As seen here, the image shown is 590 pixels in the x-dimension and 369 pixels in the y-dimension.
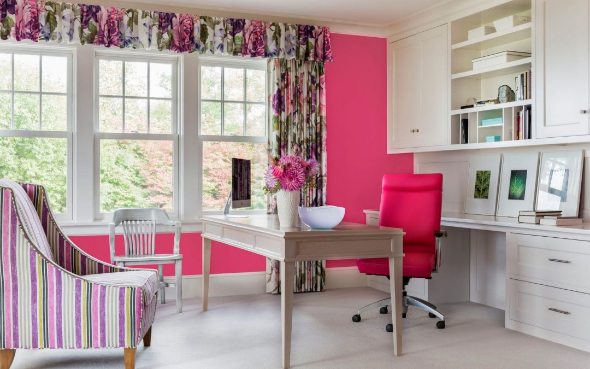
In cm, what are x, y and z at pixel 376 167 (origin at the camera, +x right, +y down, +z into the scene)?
(82, -18, 542)

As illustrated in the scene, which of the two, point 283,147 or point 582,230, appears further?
point 283,147

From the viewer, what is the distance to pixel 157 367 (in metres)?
2.92

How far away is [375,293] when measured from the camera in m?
4.96

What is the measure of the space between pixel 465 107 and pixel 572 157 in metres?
1.03

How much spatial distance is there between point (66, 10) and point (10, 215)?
7.82 feet

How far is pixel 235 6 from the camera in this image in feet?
15.6

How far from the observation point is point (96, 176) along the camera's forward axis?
4617mm

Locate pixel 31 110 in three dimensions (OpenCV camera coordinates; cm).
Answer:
(-219, -62, 449)

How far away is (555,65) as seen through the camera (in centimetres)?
369

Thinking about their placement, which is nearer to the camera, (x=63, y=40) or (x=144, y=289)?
(x=144, y=289)

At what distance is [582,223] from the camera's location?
352 centimetres

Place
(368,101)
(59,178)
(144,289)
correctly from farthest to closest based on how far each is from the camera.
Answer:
(368,101), (59,178), (144,289)

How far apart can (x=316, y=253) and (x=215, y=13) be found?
9.39 feet

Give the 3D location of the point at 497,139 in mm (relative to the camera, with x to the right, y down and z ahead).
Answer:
(1645, -368, 4379)

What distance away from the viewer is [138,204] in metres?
4.75

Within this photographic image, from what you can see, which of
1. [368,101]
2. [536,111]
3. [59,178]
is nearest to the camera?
[536,111]

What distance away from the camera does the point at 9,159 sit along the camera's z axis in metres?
4.41

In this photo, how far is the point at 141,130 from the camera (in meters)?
4.77

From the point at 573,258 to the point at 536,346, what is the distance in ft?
1.94

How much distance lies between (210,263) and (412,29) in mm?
2848

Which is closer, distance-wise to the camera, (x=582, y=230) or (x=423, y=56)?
(x=582, y=230)

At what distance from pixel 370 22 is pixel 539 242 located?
108 inches
